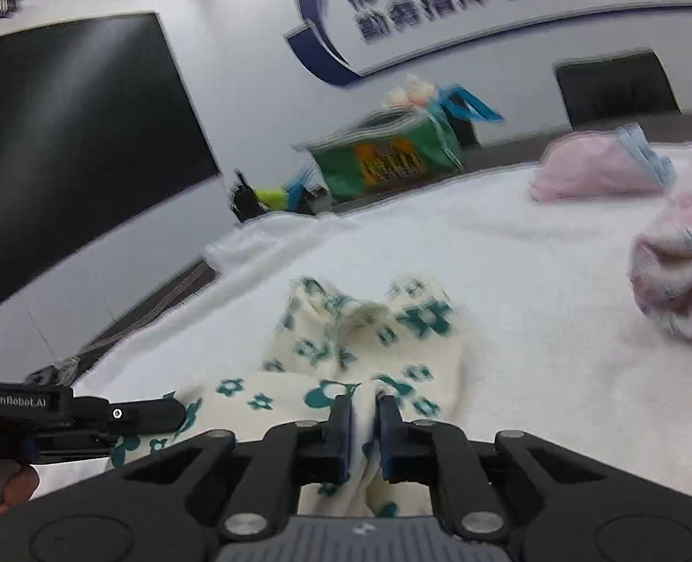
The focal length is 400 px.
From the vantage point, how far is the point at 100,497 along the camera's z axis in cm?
5.5

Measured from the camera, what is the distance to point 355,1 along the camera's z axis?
2.31m

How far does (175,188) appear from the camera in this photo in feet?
7.87

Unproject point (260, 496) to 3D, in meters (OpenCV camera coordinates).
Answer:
(-0.016, 0.038, 0.063)

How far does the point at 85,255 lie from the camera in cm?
185.7

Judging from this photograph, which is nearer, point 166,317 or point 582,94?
point 166,317

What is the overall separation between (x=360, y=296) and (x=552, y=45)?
2506 mm

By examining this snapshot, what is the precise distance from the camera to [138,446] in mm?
184

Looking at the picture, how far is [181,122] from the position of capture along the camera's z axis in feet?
8.11

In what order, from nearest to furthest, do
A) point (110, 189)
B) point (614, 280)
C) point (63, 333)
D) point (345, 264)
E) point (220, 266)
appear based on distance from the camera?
point (614, 280) < point (345, 264) < point (220, 266) < point (63, 333) < point (110, 189)

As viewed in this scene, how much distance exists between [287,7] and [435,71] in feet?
4.01

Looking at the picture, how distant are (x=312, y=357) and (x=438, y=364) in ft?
0.26

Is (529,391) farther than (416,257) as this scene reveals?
No

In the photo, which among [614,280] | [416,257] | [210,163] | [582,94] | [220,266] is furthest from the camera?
[210,163]

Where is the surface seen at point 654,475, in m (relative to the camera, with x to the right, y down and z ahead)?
(0.123, 0.076, 0.112)

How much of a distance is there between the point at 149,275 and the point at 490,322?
90.21 inches

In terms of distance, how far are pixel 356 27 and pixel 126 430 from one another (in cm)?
290.2

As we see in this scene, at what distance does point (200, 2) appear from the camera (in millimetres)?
2638

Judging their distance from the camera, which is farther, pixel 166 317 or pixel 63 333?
pixel 63 333

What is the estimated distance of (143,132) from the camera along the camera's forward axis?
2.21 m

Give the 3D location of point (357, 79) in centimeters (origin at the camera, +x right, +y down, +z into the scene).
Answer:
(6.4, -142.4, 261.3)

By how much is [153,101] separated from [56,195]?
954 millimetres

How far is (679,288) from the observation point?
0.488 ft
